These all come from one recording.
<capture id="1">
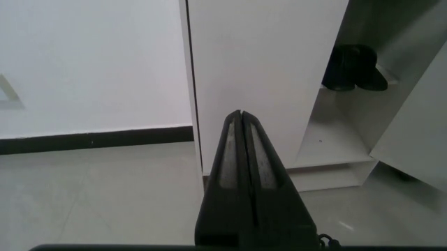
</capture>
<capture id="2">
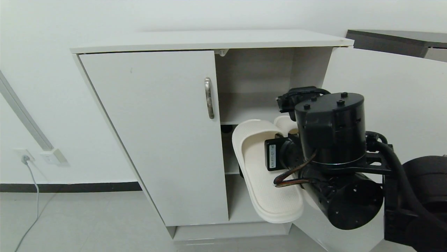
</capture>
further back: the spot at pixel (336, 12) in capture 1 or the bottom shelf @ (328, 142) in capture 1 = bottom shelf @ (328, 142) in capture 1
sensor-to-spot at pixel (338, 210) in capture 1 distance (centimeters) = 60.4
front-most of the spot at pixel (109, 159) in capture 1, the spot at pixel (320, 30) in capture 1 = spot at pixel (320, 30) in capture 1
